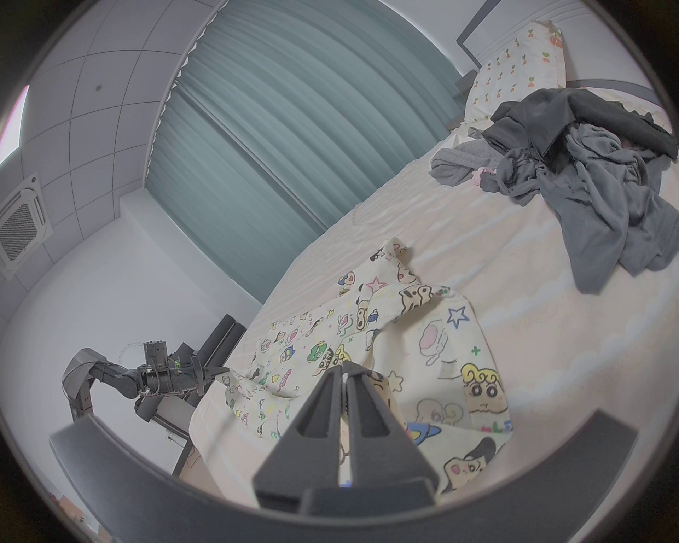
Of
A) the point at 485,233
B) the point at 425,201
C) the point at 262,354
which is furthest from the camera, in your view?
the point at 262,354

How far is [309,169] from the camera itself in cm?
139.7

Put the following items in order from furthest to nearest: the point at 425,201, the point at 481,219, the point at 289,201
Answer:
the point at 289,201 → the point at 425,201 → the point at 481,219

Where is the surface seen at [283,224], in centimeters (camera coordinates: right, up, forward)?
(-55.5, 47.1, 174.3)

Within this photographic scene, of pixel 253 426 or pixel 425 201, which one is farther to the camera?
pixel 425 201

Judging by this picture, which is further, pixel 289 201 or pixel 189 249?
pixel 189 249

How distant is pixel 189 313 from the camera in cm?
187.5

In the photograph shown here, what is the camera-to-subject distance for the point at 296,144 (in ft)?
4.234

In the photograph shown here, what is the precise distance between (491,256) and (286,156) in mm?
1640

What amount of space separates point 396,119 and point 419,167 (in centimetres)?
65.7

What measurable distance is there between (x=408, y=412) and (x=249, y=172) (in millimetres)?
1931

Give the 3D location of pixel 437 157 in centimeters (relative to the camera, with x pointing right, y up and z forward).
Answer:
(26.6, 30.8, 40.6)

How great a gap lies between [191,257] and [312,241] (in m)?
1.780

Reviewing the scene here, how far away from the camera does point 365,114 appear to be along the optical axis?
107.9 centimetres

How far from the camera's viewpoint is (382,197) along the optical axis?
0.867 m

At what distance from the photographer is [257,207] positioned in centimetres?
168.2

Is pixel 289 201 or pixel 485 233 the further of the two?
pixel 289 201

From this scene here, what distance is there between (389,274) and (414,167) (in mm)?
869

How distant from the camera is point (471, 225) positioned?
0.250 m

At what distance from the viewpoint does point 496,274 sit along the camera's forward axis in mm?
163

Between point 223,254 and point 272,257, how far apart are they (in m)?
0.738

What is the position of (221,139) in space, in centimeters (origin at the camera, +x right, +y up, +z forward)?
(-111.9, 125.9, 130.9)

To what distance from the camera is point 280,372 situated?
35.2cm
